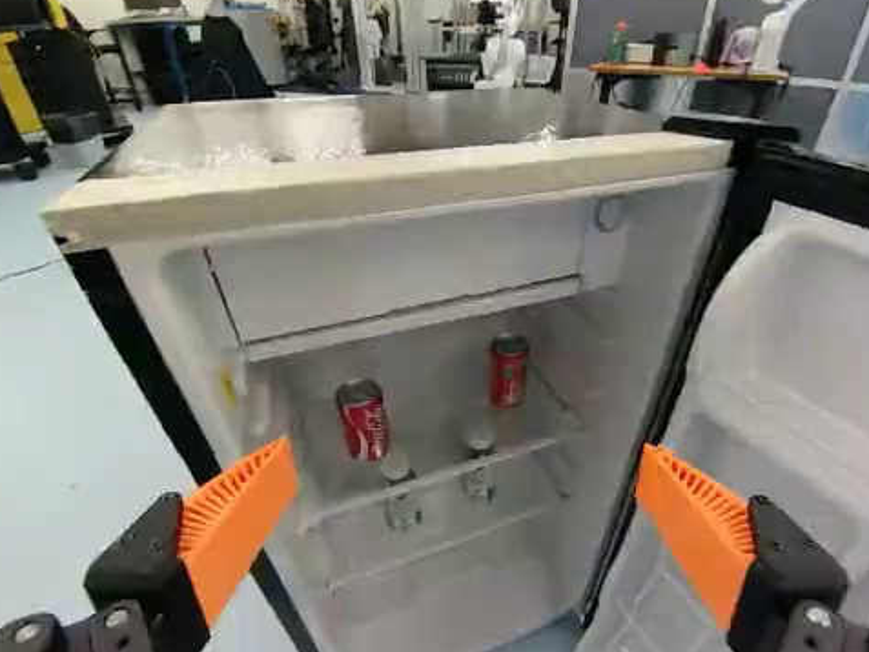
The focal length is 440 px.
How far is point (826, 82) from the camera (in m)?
2.61
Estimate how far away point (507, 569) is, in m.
0.86
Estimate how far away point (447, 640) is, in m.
0.76
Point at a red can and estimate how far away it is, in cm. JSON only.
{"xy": [359, 419], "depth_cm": 54.0}
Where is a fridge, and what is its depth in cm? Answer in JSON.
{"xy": [419, 647], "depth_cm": 74.8}
